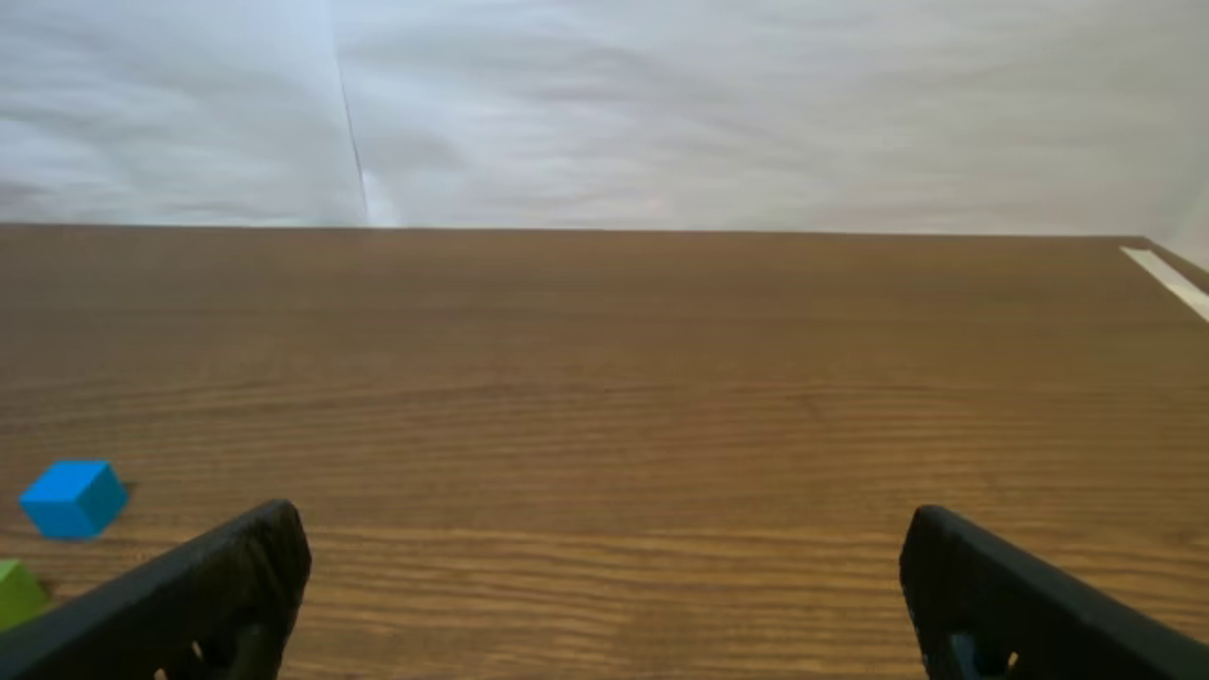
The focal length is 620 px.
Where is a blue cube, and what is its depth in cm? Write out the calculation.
Pixel: (74, 499)
Edges: (47, 468), (103, 530)
Apparent size = sqrt((103 - 47)^2 + (530 - 468)^2) = 84 px
True size ≈ 4.1 cm
Depth = focal length * true size / apparent size = 620 * 4.1 / 84 = 30.3 cm
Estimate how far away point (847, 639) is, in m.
0.27
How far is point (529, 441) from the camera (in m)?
0.37
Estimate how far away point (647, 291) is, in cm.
53.1
